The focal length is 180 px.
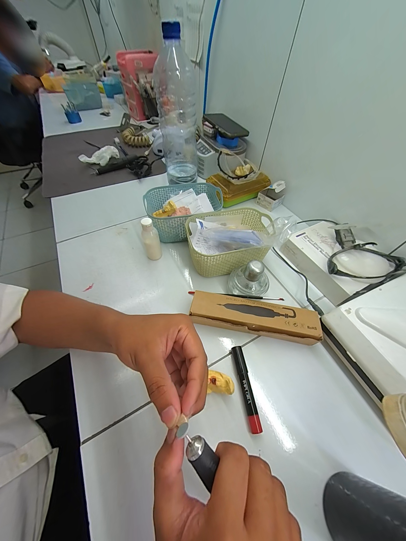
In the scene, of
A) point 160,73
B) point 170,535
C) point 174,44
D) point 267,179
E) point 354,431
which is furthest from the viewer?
point 267,179

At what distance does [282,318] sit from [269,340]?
0.050 m

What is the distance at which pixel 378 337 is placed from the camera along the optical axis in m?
0.262

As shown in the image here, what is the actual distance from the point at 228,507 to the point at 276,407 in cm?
18.5

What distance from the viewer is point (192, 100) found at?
0.391 metres

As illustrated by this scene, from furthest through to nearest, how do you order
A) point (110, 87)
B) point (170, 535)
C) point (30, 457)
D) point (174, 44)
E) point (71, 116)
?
point (110, 87) > point (71, 116) > point (174, 44) > point (30, 457) > point (170, 535)

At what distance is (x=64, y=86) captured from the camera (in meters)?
1.072

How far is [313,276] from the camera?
15.13 inches

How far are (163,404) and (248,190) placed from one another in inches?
20.67

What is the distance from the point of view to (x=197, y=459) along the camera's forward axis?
136mm

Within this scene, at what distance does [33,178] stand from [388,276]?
2.626 meters

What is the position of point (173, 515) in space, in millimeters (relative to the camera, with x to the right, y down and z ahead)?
(-21, 173, 130)

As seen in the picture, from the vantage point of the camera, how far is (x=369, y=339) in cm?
26.1

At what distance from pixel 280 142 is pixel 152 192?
57.8 centimetres

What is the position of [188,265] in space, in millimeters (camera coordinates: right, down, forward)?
(-33, -12, 420)

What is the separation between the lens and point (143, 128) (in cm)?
85.6

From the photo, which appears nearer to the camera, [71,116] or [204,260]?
[204,260]

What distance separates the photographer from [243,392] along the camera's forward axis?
26.7 cm

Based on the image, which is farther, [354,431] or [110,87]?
[110,87]

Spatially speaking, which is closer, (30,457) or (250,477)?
(250,477)

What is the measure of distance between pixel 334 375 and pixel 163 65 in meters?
0.651

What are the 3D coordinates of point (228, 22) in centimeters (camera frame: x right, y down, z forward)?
(7.1, -70.5, 52.4)

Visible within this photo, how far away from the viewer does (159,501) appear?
132mm
